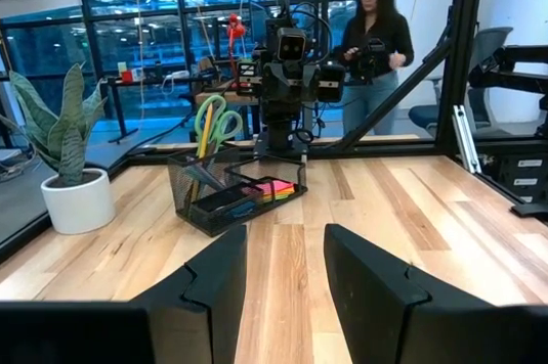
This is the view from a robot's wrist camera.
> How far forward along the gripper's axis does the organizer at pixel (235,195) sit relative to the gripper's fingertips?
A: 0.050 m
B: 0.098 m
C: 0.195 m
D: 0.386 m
D
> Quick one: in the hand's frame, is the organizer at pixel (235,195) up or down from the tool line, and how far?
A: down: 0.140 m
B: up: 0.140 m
A
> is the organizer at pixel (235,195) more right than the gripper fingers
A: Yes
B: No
B
